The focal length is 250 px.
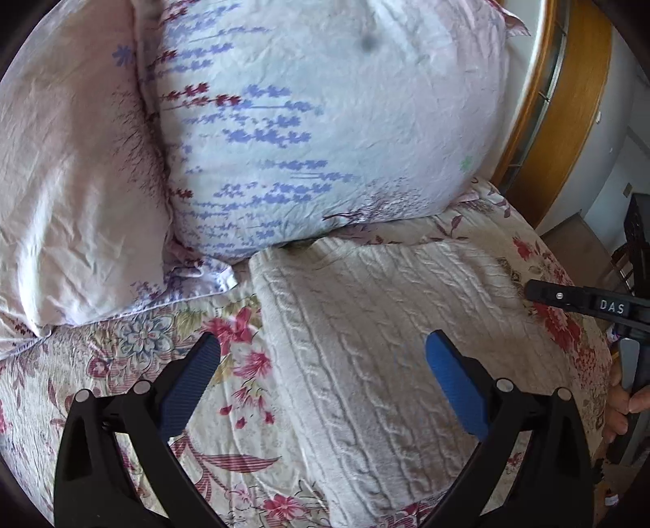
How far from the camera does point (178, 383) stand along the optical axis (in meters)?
0.069

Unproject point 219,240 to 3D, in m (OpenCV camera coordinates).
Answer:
(-0.097, -0.023, 0.219)

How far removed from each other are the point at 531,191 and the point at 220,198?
160.2 centimetres

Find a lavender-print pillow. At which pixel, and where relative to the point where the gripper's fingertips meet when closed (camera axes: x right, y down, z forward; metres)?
[317,122], offset (-0.004, -0.138, 0.029)

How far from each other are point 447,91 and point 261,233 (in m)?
0.217

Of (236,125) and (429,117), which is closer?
(236,125)

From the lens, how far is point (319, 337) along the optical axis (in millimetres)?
172

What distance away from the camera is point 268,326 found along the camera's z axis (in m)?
0.179

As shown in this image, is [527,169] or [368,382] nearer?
[368,382]

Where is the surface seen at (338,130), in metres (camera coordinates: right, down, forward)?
(0.011, -0.101, 0.167)

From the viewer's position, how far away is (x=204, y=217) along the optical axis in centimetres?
19.9

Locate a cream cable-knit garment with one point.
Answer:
[366, 293]

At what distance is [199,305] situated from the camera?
8.60 inches

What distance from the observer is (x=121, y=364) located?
167mm

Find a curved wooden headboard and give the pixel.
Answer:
[553,106]

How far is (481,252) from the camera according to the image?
9.18 inches

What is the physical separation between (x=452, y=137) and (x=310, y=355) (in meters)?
0.228

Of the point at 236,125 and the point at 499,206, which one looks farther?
the point at 499,206

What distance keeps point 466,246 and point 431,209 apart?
0.076 m

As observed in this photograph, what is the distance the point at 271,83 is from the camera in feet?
0.438

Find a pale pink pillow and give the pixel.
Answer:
(69, 175)
